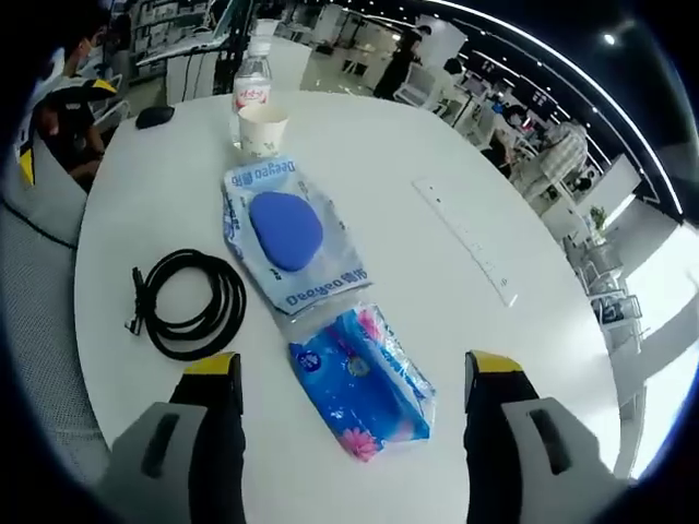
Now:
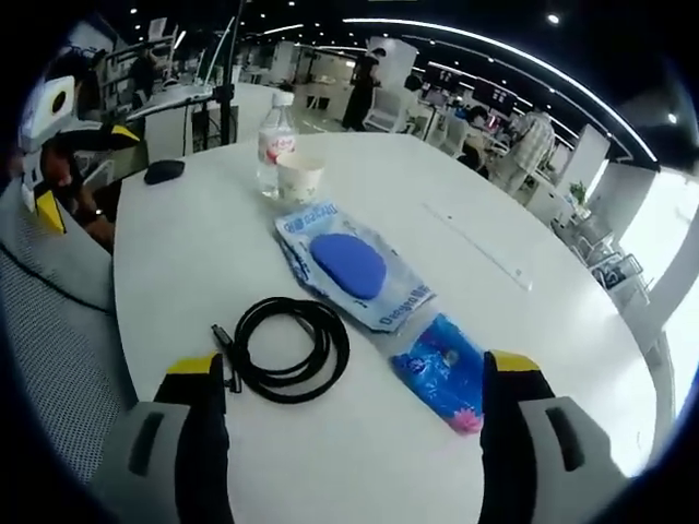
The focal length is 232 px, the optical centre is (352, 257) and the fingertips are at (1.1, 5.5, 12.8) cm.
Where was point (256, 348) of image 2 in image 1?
[163, 298]
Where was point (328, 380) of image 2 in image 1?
[209, 343]
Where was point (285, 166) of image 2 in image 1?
[244, 117]
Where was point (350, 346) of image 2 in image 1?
[244, 316]
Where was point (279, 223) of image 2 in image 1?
[227, 174]
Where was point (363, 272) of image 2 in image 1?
[294, 240]
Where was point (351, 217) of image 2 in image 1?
[307, 178]
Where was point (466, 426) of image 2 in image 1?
[358, 451]
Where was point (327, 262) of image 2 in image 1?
[259, 222]
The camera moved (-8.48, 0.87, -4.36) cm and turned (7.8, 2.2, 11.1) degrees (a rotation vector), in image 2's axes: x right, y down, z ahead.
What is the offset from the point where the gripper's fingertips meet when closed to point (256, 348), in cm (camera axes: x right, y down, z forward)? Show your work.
Same point in image 1: (163, 298)
Lens distortion: too large to triangulate
Depth ≈ 19.6 cm
Right of the camera ≈ -9.2 cm
Down from the camera ≈ 8.7 cm
Offset = (right, down, depth) - fingertips = (-9.2, 8.7, 19.6) - (1.1, 5.5, 12.8) = (-10.3, 3.2, 6.8) cm
Between the fingers? no
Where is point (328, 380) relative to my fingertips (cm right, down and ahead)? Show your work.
Same point in image 1: (209, 343)
Lens distortion: too large to triangulate
Depth ≈ 19.2 cm
Right of the camera ≈ -2.3 cm
Down from the camera ≈ 11.4 cm
Offset = (right, down, depth) - fingertips = (-2.3, 11.4, 19.2) - (1.1, 5.5, 12.8) = (-3.4, 5.9, 6.4) cm
Between the fingers? no
